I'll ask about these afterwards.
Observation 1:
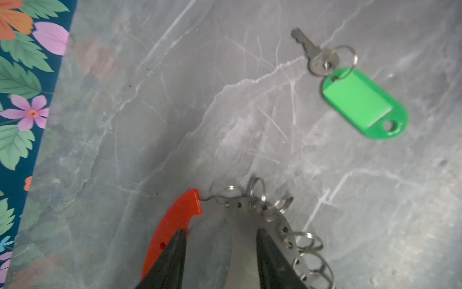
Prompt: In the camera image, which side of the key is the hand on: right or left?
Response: Left.

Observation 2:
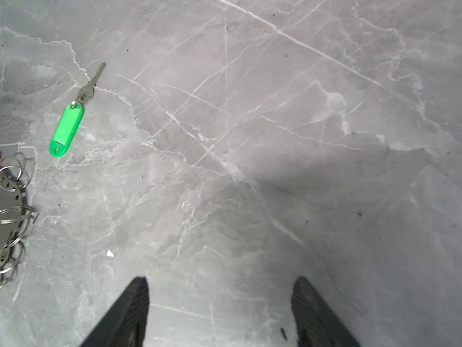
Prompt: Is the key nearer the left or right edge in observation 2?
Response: Left.

